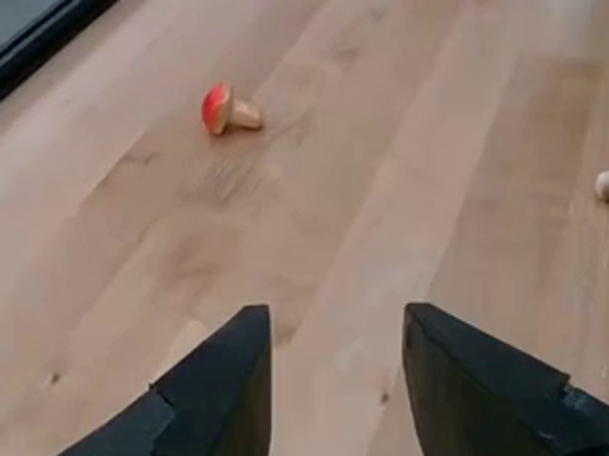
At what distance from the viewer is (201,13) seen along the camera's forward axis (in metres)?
0.477

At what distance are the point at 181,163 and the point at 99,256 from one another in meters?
0.074

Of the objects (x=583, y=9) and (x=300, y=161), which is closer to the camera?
(x=300, y=161)

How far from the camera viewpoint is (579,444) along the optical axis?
63mm

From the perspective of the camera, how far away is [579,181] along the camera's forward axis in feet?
1.087

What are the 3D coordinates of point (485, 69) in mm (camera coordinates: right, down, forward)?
(110, -97, 402)

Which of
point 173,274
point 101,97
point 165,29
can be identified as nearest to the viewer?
point 173,274

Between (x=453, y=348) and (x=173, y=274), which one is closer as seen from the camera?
(x=453, y=348)

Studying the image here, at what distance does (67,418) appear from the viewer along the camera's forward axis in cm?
26.1

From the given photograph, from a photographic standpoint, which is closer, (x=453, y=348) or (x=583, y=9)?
(x=453, y=348)

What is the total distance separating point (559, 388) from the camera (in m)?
0.076

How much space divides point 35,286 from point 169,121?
0.436ft

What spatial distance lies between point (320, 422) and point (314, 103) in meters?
0.204

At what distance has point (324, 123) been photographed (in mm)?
378

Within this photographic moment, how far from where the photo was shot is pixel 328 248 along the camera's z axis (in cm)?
31.3

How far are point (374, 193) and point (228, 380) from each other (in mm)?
266

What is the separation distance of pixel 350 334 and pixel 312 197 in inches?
3.36

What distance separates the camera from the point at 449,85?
39.4 centimetres

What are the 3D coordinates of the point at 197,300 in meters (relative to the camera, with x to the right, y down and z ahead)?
(-0.049, 0.033, 0.297)

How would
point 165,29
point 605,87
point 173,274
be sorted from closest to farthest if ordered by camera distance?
point 173,274 → point 605,87 → point 165,29

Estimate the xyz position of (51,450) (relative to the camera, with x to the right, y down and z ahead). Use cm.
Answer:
(-10.0, 8.8, 25.2)

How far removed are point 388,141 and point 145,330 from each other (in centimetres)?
16.8

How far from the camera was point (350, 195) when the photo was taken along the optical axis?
1.104ft
